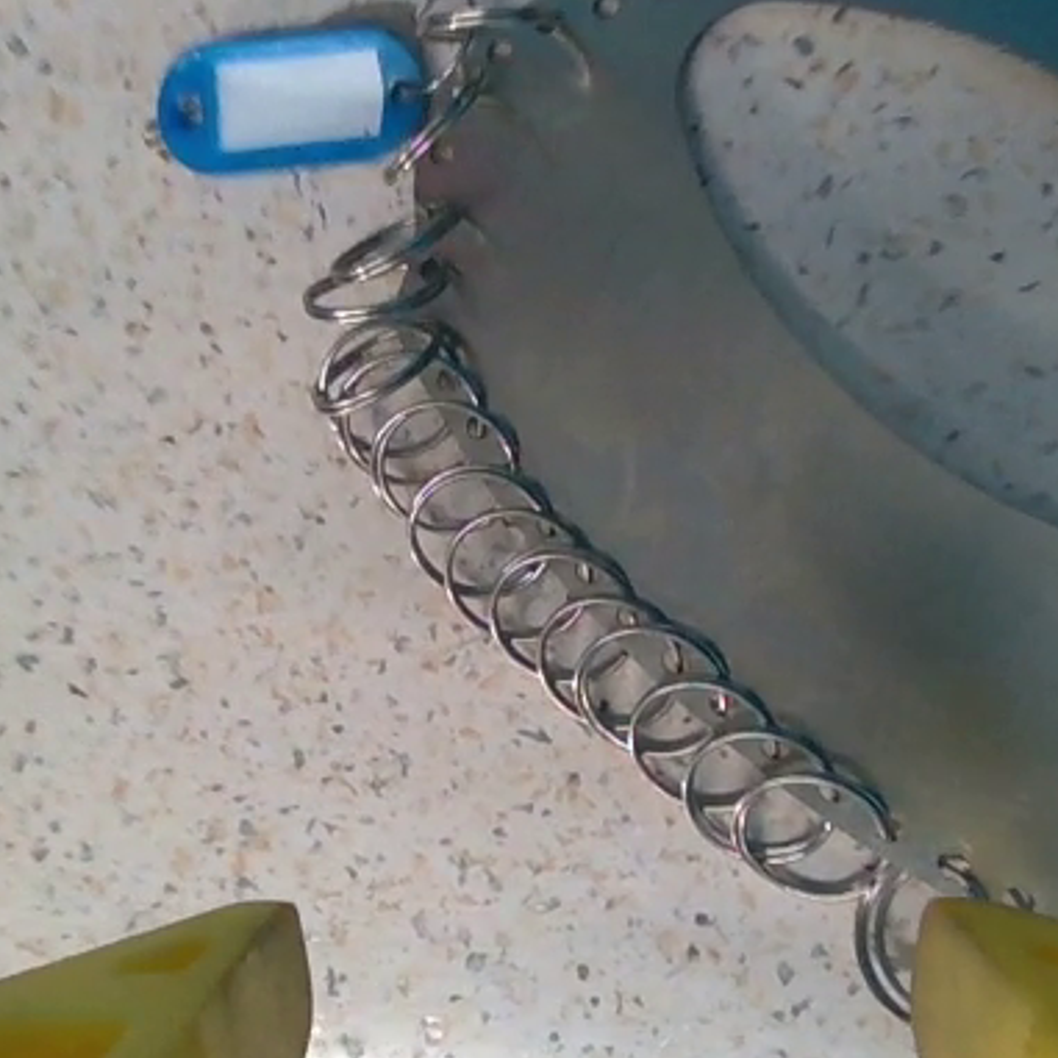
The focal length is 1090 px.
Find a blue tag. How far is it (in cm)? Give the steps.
Position in the image: (290, 98)
Opposite edges: (287, 32), (298, 168)
Span in the image = √((298 - 287)² + (168 - 32)²) = 136 px
Physical span ≈ 2.2 cm
Depth = focal length × physical span / span in the image = 1090 × 2.2 / 136 = 17.6 cm
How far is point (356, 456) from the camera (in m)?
0.178
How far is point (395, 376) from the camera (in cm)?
17.9
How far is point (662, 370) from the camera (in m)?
0.168
